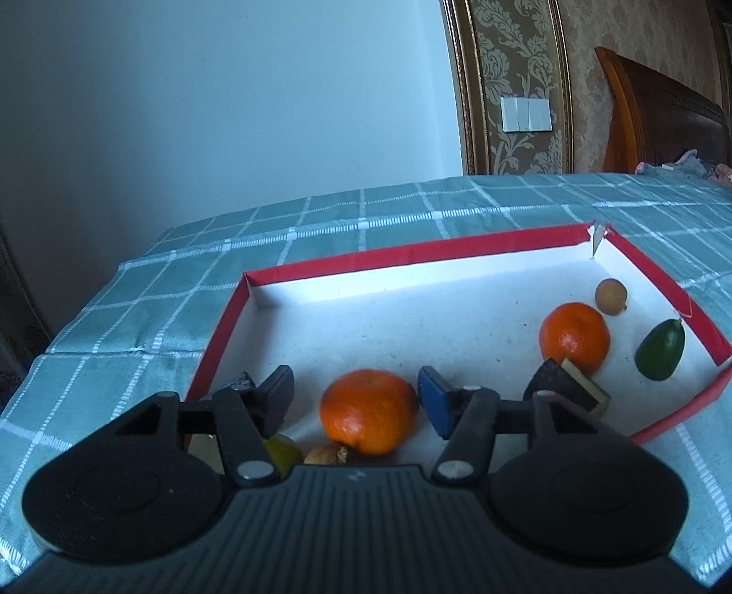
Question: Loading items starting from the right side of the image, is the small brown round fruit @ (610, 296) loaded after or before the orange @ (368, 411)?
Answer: Before

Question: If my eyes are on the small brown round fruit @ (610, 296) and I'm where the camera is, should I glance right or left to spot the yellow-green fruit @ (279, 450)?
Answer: Left

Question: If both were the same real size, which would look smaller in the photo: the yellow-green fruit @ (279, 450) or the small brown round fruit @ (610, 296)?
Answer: The small brown round fruit

